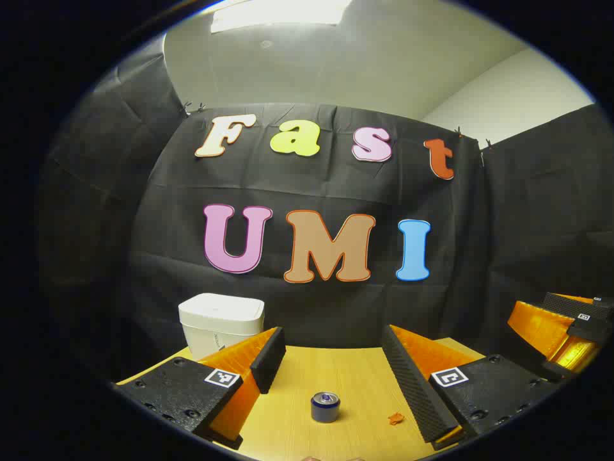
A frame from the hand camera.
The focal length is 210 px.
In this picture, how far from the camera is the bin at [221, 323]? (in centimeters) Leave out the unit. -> 35.4
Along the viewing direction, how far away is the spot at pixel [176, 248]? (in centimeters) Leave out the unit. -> 74.6
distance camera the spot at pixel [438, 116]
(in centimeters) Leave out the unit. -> 133.4
